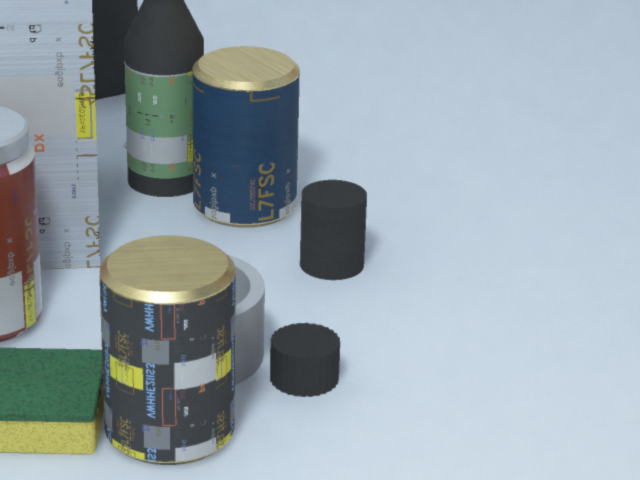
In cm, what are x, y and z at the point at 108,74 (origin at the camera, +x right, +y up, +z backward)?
(-17.0, 13.3, -145.2)

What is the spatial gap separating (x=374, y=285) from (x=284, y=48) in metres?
0.428

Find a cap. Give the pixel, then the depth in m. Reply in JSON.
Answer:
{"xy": [304, 359], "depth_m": 1.059}

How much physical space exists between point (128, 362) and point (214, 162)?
0.295m

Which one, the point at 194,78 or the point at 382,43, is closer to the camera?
the point at 194,78

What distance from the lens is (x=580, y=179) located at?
135.0cm

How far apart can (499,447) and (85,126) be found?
0.342 metres

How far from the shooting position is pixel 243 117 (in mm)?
1221

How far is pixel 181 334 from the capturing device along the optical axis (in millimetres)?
963

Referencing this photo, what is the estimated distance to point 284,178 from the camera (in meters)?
1.257

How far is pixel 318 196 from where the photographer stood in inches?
46.86

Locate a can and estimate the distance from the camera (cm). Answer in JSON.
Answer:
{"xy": [168, 348], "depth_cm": 96.5}

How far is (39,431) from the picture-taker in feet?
3.287

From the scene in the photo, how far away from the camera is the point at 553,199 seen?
131.8cm

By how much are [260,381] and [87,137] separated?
0.204 m

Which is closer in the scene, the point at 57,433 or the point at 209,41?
the point at 57,433

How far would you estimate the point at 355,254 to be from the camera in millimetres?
1198

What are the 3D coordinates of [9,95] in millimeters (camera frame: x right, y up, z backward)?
(-196, 91, -1141)

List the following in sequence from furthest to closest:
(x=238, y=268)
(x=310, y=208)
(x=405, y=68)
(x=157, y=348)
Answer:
(x=405, y=68), (x=310, y=208), (x=238, y=268), (x=157, y=348)
